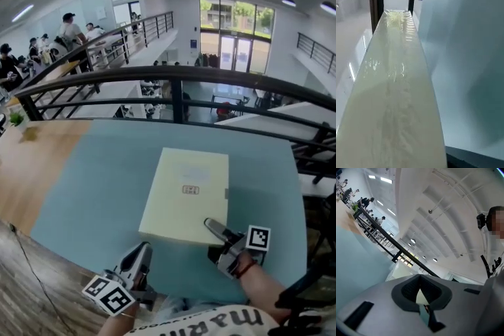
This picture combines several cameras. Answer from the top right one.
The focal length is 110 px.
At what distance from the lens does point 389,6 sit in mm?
5952

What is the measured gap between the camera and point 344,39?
3.285 metres

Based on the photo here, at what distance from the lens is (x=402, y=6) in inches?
241.91

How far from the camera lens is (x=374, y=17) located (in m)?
0.594

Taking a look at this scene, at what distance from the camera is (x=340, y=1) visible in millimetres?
3432

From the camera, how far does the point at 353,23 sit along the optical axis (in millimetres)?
4189

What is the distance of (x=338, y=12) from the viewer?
3549 mm

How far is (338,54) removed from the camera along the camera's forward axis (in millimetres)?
2745

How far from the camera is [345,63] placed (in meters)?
2.617
